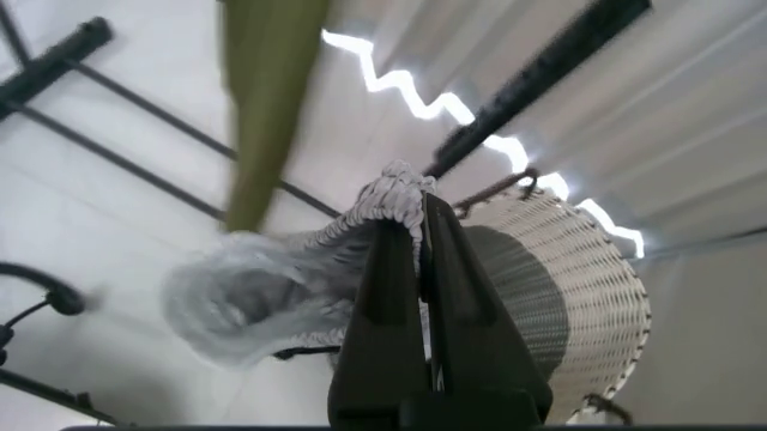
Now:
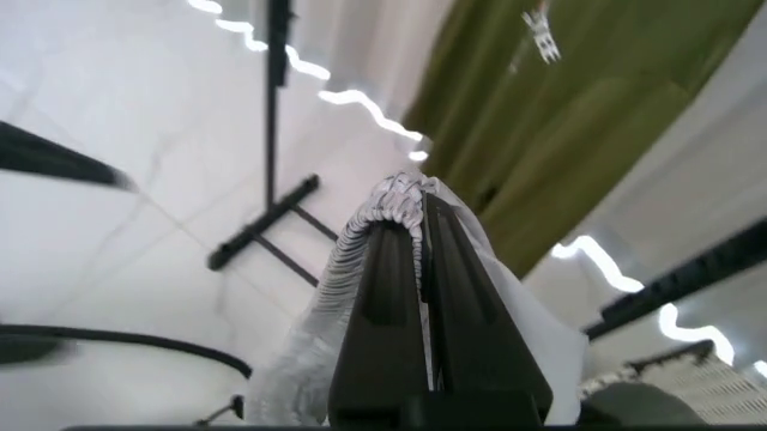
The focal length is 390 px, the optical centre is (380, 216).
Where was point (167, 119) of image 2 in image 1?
out of view
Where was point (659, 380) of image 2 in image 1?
[494, 221]
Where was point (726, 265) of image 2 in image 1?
[550, 73]
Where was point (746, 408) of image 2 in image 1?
[562, 235]
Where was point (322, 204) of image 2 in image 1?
[117, 59]
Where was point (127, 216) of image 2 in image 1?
out of view
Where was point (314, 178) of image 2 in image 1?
[102, 24]
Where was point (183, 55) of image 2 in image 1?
out of view
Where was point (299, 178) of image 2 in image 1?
[76, 25]
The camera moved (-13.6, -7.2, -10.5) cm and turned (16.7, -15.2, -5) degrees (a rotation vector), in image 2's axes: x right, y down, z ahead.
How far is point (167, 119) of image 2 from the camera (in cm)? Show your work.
In image 1: out of view, so can't triangulate
Depth ≈ 119.1 cm
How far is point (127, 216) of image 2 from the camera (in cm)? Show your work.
In image 1: out of view, so can't triangulate
Depth ≈ 98.6 cm
